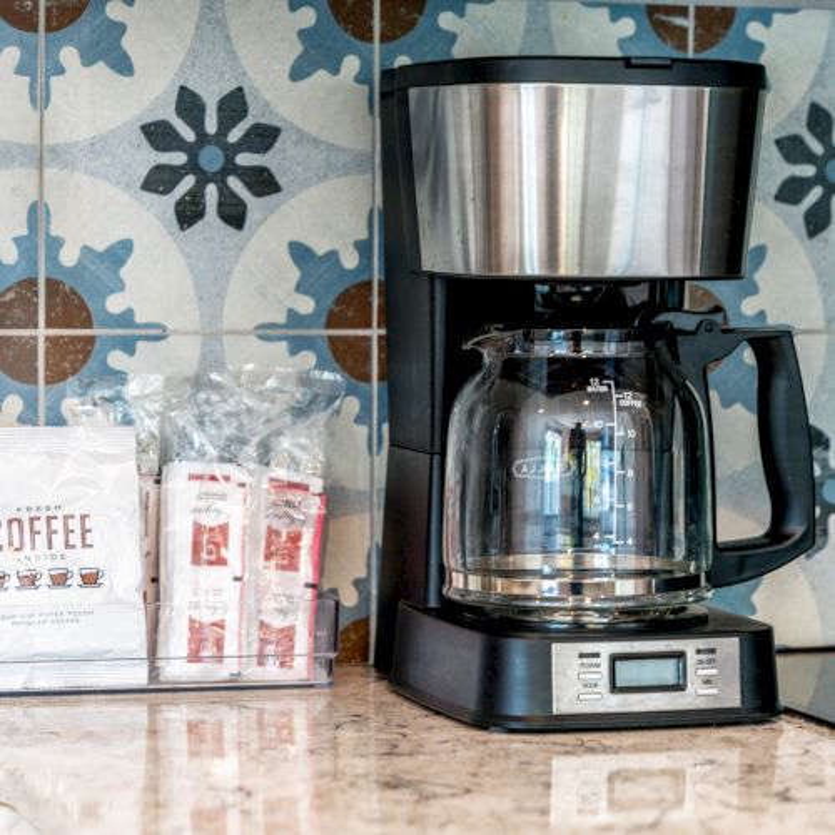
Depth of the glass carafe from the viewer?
About 4.0 ft
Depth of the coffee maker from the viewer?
About 4.0 ft
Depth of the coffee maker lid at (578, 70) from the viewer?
About 3.9 ft
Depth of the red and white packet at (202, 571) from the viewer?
About 4.2 ft
